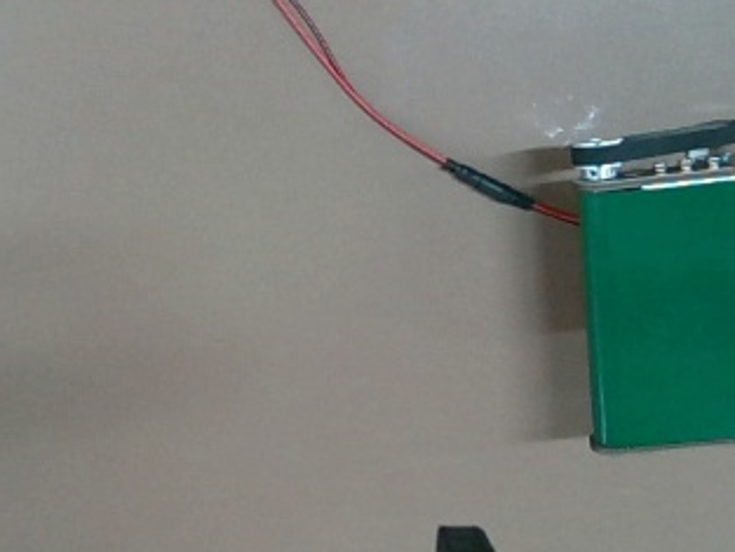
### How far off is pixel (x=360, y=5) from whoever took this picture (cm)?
54.5 cm

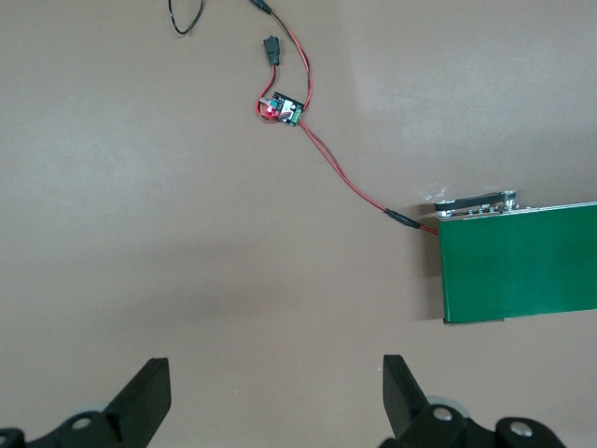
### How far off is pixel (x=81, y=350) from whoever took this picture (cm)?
62.8 cm

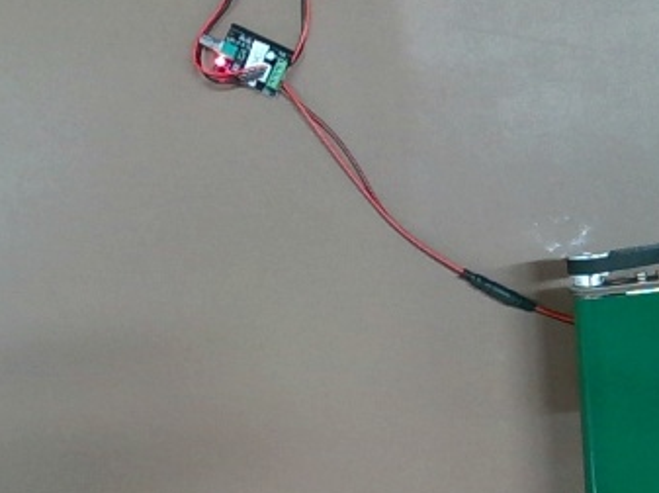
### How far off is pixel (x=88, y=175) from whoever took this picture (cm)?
56.1 cm

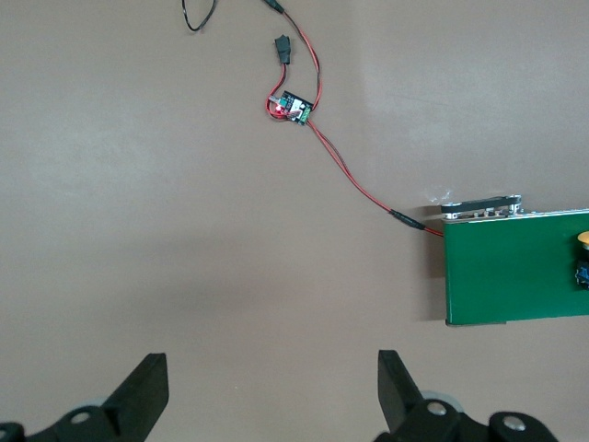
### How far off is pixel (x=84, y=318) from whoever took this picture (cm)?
61.6 cm

